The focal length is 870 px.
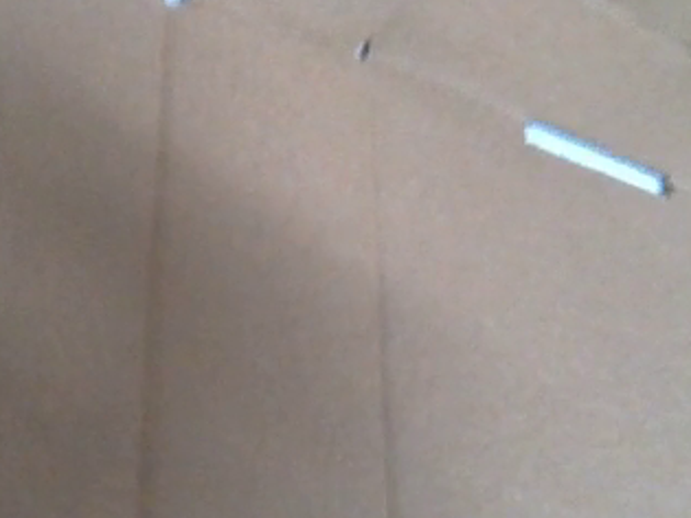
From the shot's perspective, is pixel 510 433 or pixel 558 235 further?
pixel 558 235

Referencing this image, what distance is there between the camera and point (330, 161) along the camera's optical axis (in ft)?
0.634

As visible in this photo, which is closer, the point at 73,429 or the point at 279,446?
the point at 73,429

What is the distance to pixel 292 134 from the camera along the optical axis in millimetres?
190

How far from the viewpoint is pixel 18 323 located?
135 millimetres

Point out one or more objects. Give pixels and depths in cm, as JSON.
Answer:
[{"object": "bare cardboard", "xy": [384, 336], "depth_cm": 18.2}]

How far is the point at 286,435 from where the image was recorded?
6.23 inches

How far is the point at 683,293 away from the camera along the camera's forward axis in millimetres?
256

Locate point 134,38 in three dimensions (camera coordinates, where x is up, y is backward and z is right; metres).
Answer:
(0.044, -0.174, -0.042)

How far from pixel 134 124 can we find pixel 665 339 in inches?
6.01

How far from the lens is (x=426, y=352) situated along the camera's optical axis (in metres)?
0.188

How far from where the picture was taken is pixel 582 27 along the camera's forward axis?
279mm

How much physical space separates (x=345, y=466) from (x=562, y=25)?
0.165 m

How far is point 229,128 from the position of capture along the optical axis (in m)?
0.179

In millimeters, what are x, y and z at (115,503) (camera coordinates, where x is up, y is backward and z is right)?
(-39, -133, -37)

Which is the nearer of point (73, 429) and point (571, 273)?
point (73, 429)

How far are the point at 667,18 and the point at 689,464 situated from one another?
0.147 m

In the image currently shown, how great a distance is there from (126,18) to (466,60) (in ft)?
0.321
